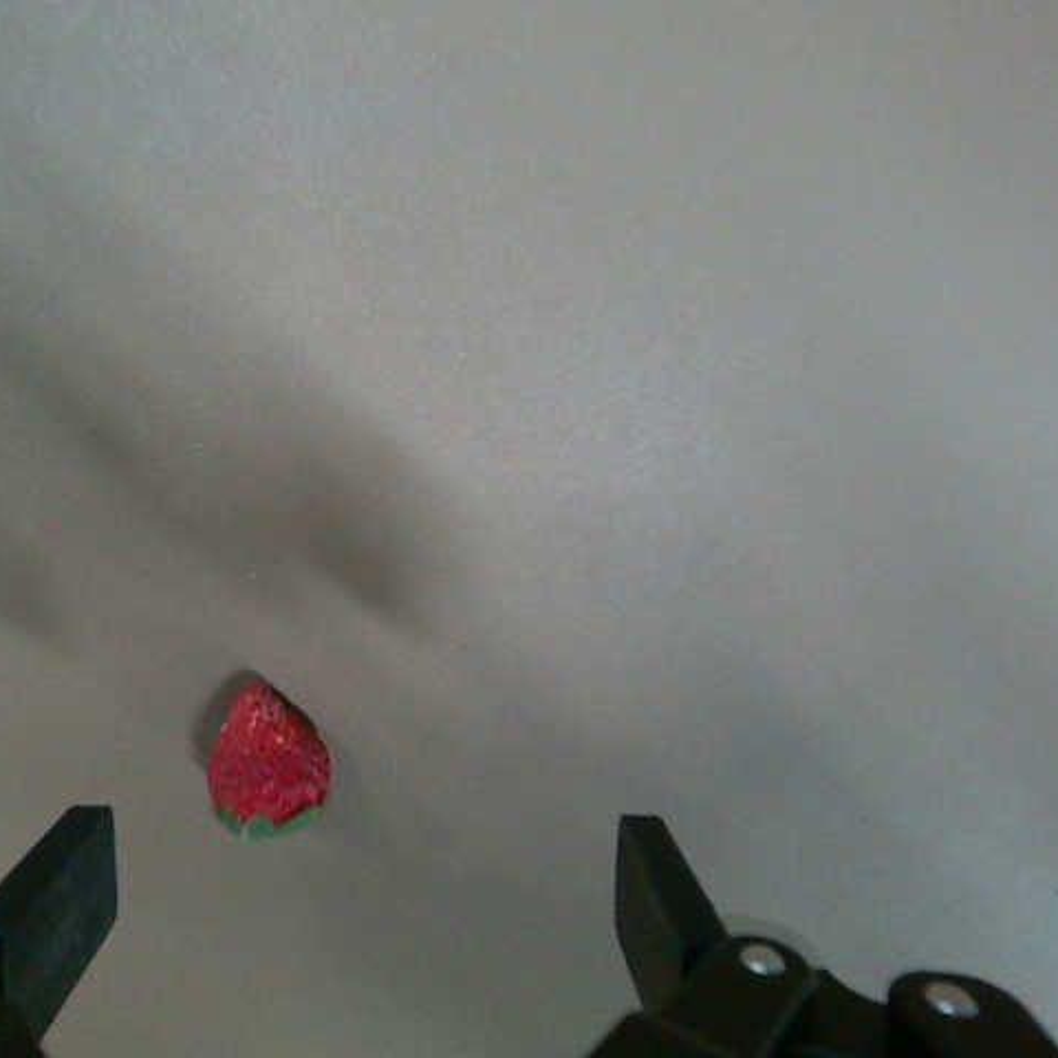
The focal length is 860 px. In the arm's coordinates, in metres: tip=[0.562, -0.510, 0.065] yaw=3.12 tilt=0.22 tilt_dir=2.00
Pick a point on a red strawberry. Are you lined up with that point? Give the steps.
Red strawberry: pixel (270, 761)
Spot straight below the gripper: (357, 696)
Gap right in the image ~ -0.023 m
Gap up in the image ~ -0.008 m
Image right, in the arm's axes = (cos(yaw), sin(yaw)) = (cos(3.12), sin(3.12)) = (-1.000, 0.022)
Image up, in the arm's axes = (-sin(yaw), cos(yaw)) = (-0.022, -1.000)
Move = gap right * image right + gap up * image up = -0.023 * (-1.000, 0.022) + (-0.008) * (-0.022, -1.000) = (0.023, 0.007) m
Goal = tip + move = (0.562, -0.510) + (0.023, 0.007) = (0.585, -0.503) m
Distance to move = sqrt(0.023**2 + 0.007**2) = 0.024 m
Lined up (within 0.02 m)? 0.024 >= 0.02, so no
